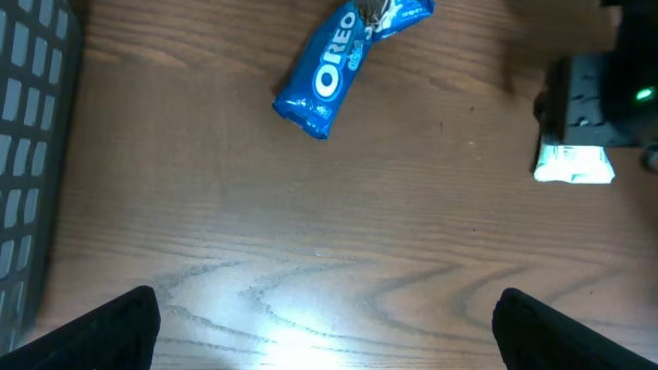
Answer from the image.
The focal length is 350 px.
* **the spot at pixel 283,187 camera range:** 346 mm
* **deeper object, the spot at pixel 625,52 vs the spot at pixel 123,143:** the spot at pixel 123,143
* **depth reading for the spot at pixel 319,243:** 352 mm
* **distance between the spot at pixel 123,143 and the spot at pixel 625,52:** 402 mm
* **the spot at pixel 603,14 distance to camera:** 400 mm
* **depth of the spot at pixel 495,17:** 380 mm
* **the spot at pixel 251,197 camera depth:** 342 mm
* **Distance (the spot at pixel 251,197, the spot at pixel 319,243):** 80 mm
